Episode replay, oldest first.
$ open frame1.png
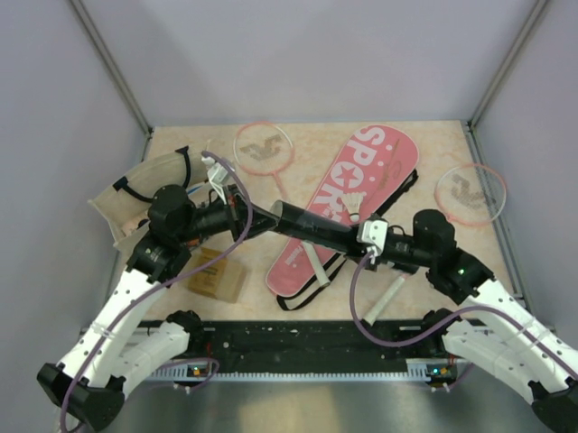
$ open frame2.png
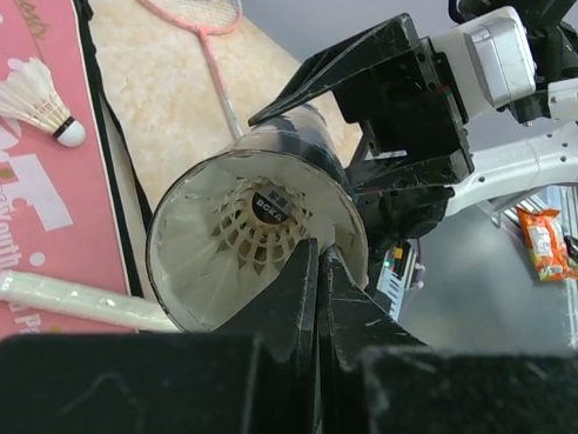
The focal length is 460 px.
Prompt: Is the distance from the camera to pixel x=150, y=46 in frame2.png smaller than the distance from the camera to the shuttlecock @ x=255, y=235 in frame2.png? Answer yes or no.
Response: no

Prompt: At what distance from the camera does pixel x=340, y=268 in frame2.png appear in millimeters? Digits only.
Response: 118

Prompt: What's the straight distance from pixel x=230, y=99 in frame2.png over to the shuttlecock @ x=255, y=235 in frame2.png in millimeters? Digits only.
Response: 481

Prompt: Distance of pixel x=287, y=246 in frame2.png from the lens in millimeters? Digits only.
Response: 187

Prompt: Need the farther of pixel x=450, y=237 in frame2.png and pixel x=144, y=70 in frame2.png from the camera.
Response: pixel x=450, y=237 in frame2.png

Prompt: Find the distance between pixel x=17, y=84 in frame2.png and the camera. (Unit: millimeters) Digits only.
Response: 415

